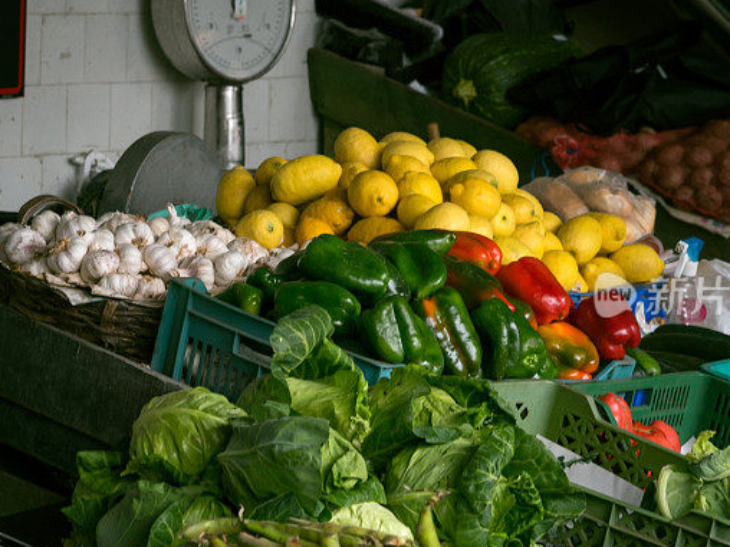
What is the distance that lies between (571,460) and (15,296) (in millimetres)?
1622

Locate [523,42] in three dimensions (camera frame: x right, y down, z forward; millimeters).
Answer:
(792, -1155, 6076)

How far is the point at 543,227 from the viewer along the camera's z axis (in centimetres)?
411

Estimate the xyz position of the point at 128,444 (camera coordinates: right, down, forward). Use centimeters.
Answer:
(-58, 42, 292)

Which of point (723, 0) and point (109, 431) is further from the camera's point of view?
point (723, 0)

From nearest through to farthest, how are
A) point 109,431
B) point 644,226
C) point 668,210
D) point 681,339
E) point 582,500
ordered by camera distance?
point 582,500, point 109,431, point 681,339, point 644,226, point 668,210

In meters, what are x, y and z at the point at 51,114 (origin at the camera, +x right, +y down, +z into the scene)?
(-1.34, -0.68, 5.13)

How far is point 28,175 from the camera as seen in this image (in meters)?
5.08

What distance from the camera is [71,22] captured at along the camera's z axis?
16.8 feet

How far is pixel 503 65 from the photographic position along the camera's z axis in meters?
5.98

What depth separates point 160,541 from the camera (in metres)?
2.09

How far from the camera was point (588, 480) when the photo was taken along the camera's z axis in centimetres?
273

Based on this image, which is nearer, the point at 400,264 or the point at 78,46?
the point at 400,264

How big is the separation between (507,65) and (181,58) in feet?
5.38

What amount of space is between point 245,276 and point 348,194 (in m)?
0.63

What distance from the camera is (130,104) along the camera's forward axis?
543cm

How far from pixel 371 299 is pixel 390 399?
1.89ft

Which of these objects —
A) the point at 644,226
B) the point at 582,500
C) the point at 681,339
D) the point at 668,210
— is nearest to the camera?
the point at 582,500

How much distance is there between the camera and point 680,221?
5574 mm

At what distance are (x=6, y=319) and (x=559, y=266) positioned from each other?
1.74 m

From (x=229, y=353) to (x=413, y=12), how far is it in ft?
12.2

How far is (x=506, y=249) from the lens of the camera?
3.81 meters
